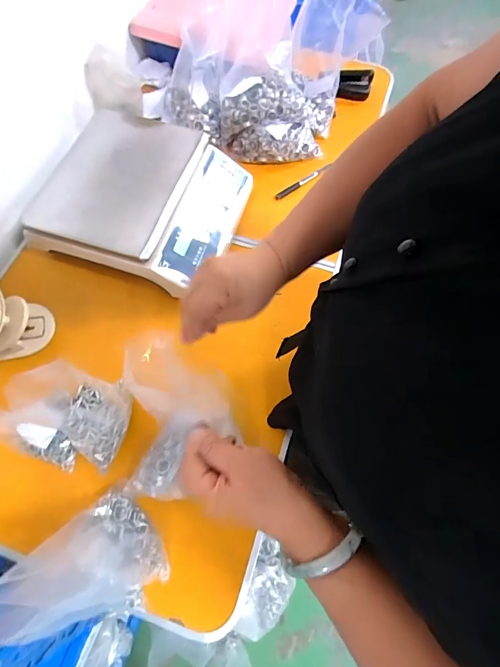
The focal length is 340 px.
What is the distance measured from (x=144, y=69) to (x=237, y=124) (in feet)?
0.98

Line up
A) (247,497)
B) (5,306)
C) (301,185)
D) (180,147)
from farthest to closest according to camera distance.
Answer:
(301,185) > (180,147) > (5,306) > (247,497)

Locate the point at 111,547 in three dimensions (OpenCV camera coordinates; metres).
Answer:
(-0.177, 0.274, 0.441)

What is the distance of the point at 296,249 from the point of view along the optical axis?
13.18 inches

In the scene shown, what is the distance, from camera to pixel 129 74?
27.19 inches

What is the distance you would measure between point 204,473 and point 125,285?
0.46m

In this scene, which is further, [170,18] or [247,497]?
[170,18]

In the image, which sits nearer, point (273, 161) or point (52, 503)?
point (52, 503)

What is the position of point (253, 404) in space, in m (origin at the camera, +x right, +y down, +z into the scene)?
(0.005, 0.112, 0.544)

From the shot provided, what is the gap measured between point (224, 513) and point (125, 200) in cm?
50.6

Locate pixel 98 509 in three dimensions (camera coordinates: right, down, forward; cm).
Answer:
(-20.5, 23.9, 46.8)

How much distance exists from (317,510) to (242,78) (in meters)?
0.82

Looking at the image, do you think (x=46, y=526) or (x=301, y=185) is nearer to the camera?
(x=46, y=526)

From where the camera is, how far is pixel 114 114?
2.076 feet

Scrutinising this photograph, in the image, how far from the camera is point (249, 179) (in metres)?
0.68

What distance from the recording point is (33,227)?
557 millimetres

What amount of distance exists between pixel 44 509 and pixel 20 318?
30.0 centimetres

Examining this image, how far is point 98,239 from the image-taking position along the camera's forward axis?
1.796 ft

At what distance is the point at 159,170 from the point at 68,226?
0.18 m

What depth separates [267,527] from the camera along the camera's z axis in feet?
0.85

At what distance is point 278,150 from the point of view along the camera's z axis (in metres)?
0.71

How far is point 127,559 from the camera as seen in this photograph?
44.0 centimetres

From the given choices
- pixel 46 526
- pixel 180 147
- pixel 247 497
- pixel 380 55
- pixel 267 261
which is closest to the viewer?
pixel 247 497
